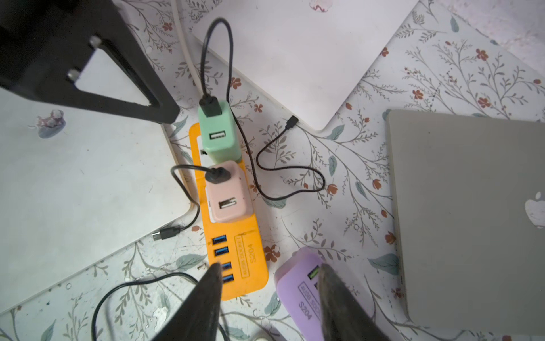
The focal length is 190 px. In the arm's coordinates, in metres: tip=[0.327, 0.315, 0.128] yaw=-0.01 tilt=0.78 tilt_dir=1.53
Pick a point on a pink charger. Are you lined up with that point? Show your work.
Pink charger: at (228, 192)
Where the gripper would land if it went straight down: (268, 254)
Gap right in the picture: about -0.030 m
Gap up in the picture: about 0.046 m
Picture right, in the arm's axes = (cos(yaw), sin(yaw)) = (cos(-0.01), sin(-0.01)) = (1.000, -0.010)
Picture up, in the arm's axes = (-sin(yaw), cos(yaw)) = (0.010, 1.000)
Move = gap right * picture right + gap up * picture up = -0.030 * (1.000, -0.010) + 0.046 * (0.010, 1.000) = (-0.030, 0.046) m
New position = tip + move = (0.327, 0.315) + (-0.030, 0.046) = (0.297, 0.361) m
Distance to move = sqrt((-0.030)^2 + 0.046^2) = 0.055 m
Lined up (within 0.02 m)? 0.055 >= 0.02, so no
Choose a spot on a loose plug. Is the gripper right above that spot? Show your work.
Loose plug: at (292, 120)
Where the gripper would land if it went straight down: (268, 254)
Gap right in the picture: about 0.028 m
Gap up in the picture: about 0.140 m
Picture right, in the arm's axes = (cos(yaw), sin(yaw)) = (cos(-0.01), sin(-0.01)) = (1.000, -0.010)
Picture up, in the arm's axes = (-sin(yaw), cos(yaw)) = (0.010, 1.000)
Move = gap right * picture right + gap up * picture up = 0.028 * (1.000, -0.010) + 0.140 * (0.010, 1.000) = (0.029, 0.140) m
New position = tip + move = (0.327, 0.315) + (0.029, 0.140) = (0.356, 0.455) m
Distance to move = sqrt(0.029^2 + 0.140^2) = 0.143 m
Lined up (within 0.02 m)? 0.143 >= 0.02, so no
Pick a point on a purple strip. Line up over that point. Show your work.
Purple strip: at (301, 287)
Where the gripper would land if it went straight down: (268, 254)
Gap right in the picture: about 0.029 m
Gap up in the picture: about -0.023 m
Picture right, in the arm's axes = (cos(yaw), sin(yaw)) = (cos(-0.01), sin(-0.01)) = (1.000, -0.010)
Picture up, in the arm's axes = (-sin(yaw), cos(yaw)) = (0.010, 1.000)
Move = gap right * picture right + gap up * picture up = 0.029 * (1.000, -0.010) + (-0.023) * (0.010, 1.000) = (0.029, -0.023) m
New position = tip + move = (0.327, 0.315) + (0.029, -0.023) = (0.356, 0.292) m
Distance to move = sqrt(0.029^2 + (-0.023)^2) = 0.037 m
Already lined up (within 0.02 m)? 0.037 >= 0.02, so no
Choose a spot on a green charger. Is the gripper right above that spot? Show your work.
Green charger: at (218, 138)
Where the gripper would land if it went straight down: (268, 254)
Gap right in the picture: about -0.041 m
Gap up in the picture: about 0.085 m
Picture right, in the arm's axes = (cos(yaw), sin(yaw)) = (cos(-0.01), sin(-0.01)) = (1.000, -0.010)
Picture up, in the arm's axes = (-sin(yaw), cos(yaw)) = (0.010, 1.000)
Move = gap right * picture right + gap up * picture up = -0.041 * (1.000, -0.010) + 0.085 * (0.010, 1.000) = (-0.040, 0.085) m
New position = tip + move = (0.327, 0.315) + (-0.040, 0.085) = (0.287, 0.400) m
Distance to move = sqrt((-0.040)^2 + 0.085^2) = 0.094 m
Lined up (within 0.02 m)? 0.094 >= 0.02, so no
